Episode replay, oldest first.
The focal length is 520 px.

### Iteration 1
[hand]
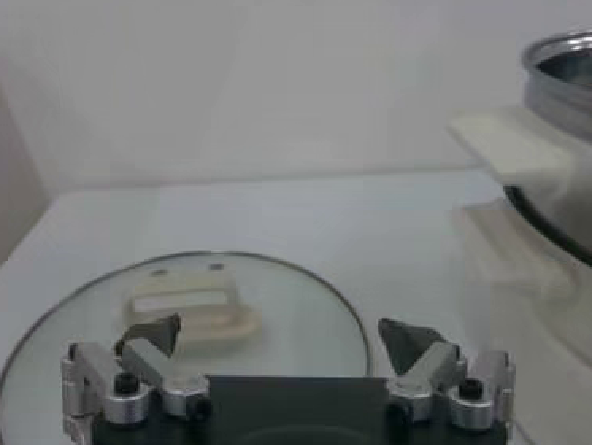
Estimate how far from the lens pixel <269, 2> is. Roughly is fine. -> 59 cm
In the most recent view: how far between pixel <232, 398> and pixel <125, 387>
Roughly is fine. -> 3 cm
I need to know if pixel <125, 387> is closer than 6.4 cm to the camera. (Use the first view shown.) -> No

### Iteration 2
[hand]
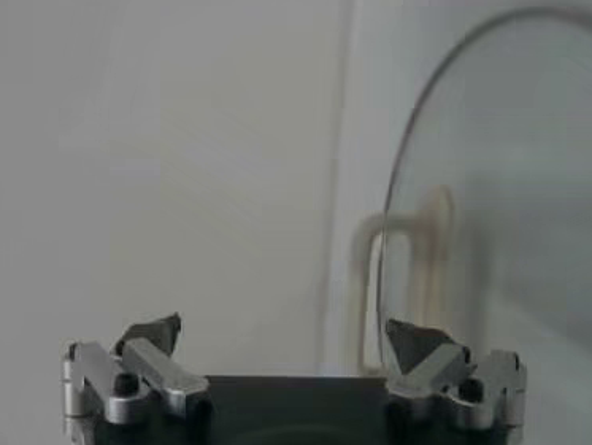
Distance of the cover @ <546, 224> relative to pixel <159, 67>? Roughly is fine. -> 42 cm
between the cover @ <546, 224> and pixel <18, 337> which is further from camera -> Pixel <18, 337>
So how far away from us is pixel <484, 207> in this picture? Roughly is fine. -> 26 cm
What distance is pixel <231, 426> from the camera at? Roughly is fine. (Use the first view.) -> 14 cm
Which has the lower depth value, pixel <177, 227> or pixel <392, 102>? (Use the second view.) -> Pixel <392, 102>
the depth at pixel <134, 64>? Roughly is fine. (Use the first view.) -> 61 cm
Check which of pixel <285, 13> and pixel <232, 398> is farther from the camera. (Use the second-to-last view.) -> Pixel <285, 13>
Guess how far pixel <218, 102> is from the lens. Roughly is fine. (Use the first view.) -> 64 cm
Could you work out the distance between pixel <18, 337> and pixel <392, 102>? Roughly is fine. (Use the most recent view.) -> 46 cm
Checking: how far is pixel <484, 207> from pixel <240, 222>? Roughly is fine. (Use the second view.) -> 34 cm
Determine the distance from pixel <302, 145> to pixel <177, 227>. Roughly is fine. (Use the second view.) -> 16 cm
